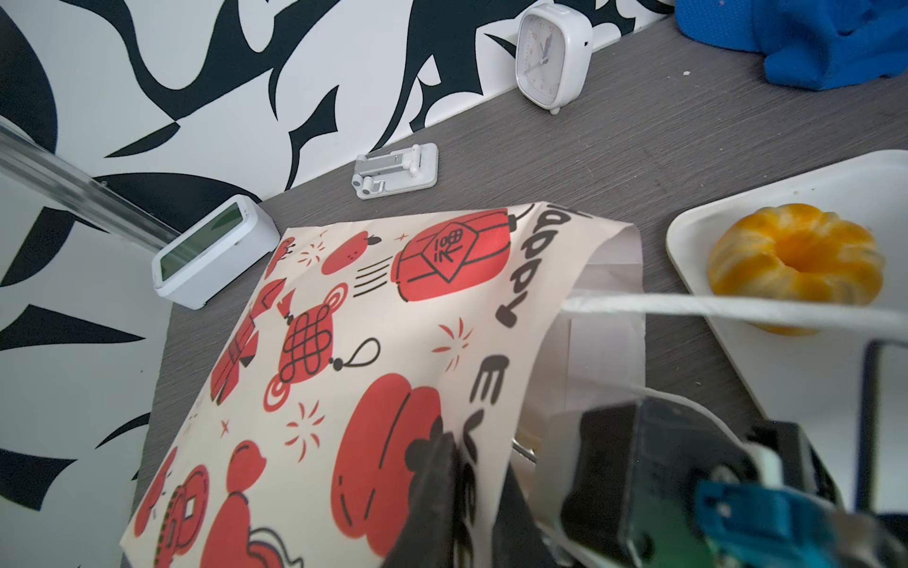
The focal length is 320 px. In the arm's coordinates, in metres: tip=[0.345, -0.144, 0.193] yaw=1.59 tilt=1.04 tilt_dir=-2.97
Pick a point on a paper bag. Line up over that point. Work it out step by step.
Paper bag: at (398, 316)
Spot straight below the gripper: (462, 455)
Gap right in the image ≈ -0.035 m
Gap up in the image ≈ 0.055 m
Image right, in the arm's axes = (cos(yaw), sin(yaw)) = (cos(1.59), sin(1.59)) = (-0.019, 1.000)
Image up, in the arm's axes = (-sin(yaw), cos(yaw)) = (-1.000, -0.019)
Move = gap right × image right + gap up × image up = -0.035 × (-0.019, 1.000) + 0.055 × (-1.000, -0.019) = (-0.054, -0.036) m
Goal = tip + move = (0.345, -0.144) + (-0.054, -0.036) = (0.291, -0.180) m
Distance to move = √((-0.054)² + (-0.036)²) = 0.065 m
Lined up already (within 0.02 m)? 0.065 ≥ 0.02, so no
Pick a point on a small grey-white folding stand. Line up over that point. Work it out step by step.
Small grey-white folding stand: at (405, 170)
Spot straight below the gripper: (462, 455)
Gap right in the image ≈ -0.109 m
Gap up in the image ≈ 0.305 m
Image right, in the arm's axes = (cos(yaw), sin(yaw)) = (cos(1.59), sin(1.59)) = (-0.019, 1.000)
Image up, in the arm's axes = (-sin(yaw), cos(yaw)) = (-1.000, -0.019)
Move = gap right × image right + gap up × image up = -0.109 × (-0.019, 1.000) + 0.305 × (-1.000, -0.019) = (-0.303, -0.115) m
Goal = tip + move = (0.345, -0.144) + (-0.303, -0.115) = (0.042, -0.259) m
Distance to move = √((-0.303)² + (-0.115)²) = 0.324 m
Lined up already (within 0.02 m)? 0.324 ≥ 0.02, so no
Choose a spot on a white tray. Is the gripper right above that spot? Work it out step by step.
White tray: at (799, 373)
Spot straight below the gripper: (462, 455)
Gap right in the image ≈ 0.204 m
Gap up in the image ≈ 0.053 m
Image right, in the arm's axes = (cos(yaw), sin(yaw)) = (cos(1.59), sin(1.59)) = (-0.019, 1.000)
Image up, in the arm's axes = (-sin(yaw), cos(yaw)) = (-1.000, -0.019)
Move = gap right × image right + gap up × image up = 0.204 × (-0.019, 1.000) + 0.053 × (-1.000, -0.019) = (-0.057, 0.203) m
Goal = tip + move = (0.345, -0.144) + (-0.057, 0.203) = (0.288, 0.059) m
Distance to move = √((-0.057)² + 0.203²) = 0.211 m
Lined up (within 0.02 m)? 0.211 ≥ 0.02, so no
